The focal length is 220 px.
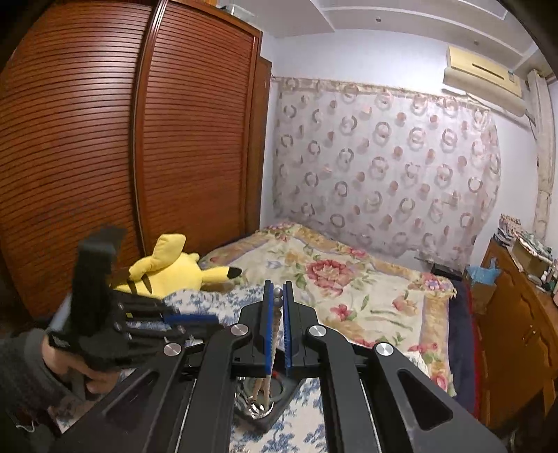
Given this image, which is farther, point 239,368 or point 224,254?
point 224,254

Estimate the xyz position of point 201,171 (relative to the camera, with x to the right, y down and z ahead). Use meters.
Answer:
(-0.394, -0.330, 1.029)

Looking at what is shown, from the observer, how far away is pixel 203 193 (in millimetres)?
1093

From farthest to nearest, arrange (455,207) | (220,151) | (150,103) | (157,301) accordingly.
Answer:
(455,207)
(220,151)
(150,103)
(157,301)

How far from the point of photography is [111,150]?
0.612m

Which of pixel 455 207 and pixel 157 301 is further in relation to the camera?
pixel 455 207

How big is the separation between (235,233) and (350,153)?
127.2 cm

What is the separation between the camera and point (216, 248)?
1282 millimetres

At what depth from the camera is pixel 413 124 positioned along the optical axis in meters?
1.407

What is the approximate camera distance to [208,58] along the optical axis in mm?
765

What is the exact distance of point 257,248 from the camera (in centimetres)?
123.1

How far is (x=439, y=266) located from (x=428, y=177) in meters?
0.830

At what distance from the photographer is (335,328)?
758 mm

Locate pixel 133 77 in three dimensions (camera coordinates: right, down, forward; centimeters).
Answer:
(-59.5, -64.8, 54.8)

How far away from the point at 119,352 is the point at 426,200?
81.74 inches

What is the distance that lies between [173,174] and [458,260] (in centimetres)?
230.4

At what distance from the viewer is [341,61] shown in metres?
1.523

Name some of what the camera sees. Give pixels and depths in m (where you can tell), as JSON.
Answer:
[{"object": "long cream bead necklace", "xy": [276, 324]}, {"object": "box", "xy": [276, 404], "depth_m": 0.262}, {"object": "slatted wardrobe", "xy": [105, 157], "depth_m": 0.601}]
